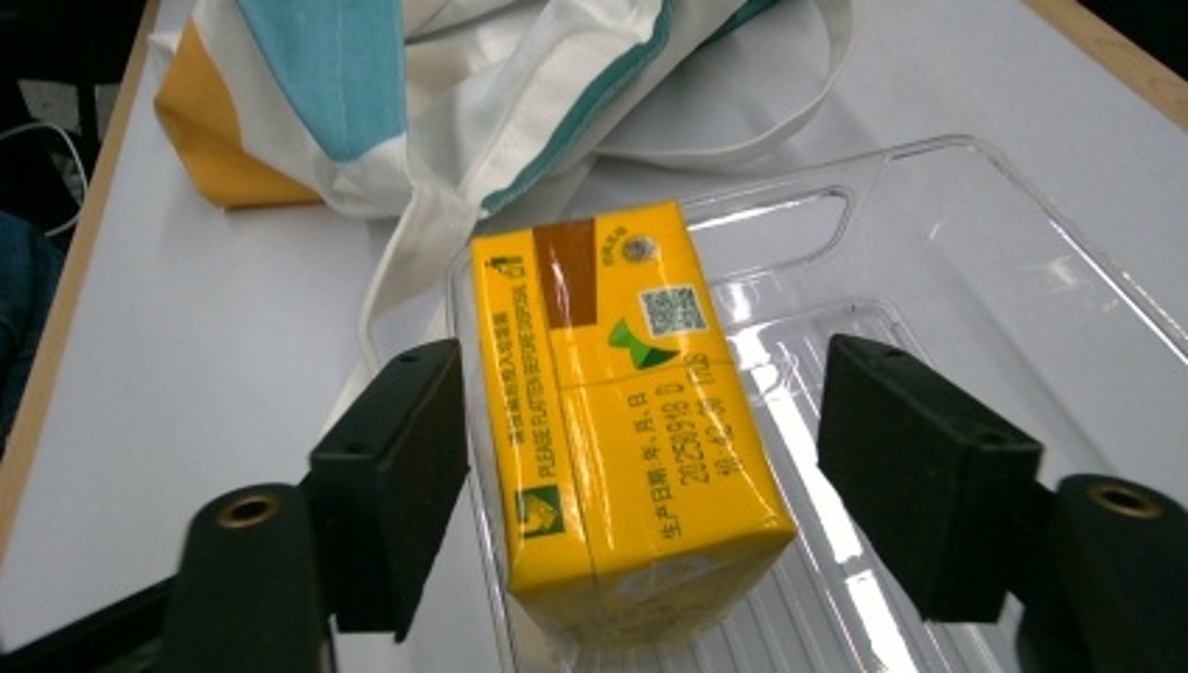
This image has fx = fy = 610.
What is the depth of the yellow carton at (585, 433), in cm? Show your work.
Real size: about 3.8 cm
Edges: (496, 451), (746, 402)
Apparent size = sqrt((746 - 496)^2 + (451 - 402)^2) = 255 px
Depth = focal length * real size / apparent size = 610 * 3.8 / 255 = 9.1 cm
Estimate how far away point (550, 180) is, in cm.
28.2
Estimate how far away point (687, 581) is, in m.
0.094
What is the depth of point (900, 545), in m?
0.078
